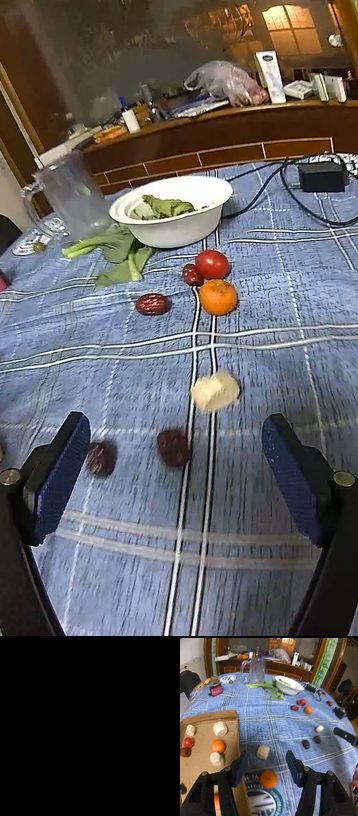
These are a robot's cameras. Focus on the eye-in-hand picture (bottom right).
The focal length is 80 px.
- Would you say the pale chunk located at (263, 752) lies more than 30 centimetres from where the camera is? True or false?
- False.
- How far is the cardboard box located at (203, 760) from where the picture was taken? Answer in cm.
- About 14 centimetres.
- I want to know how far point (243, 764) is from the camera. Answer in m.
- About 0.09 metres.
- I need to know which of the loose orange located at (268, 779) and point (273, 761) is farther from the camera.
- Point (273, 761).
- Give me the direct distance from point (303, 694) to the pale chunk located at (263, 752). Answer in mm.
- About 405 millimetres.
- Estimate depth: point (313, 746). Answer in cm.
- About 22 centimetres.
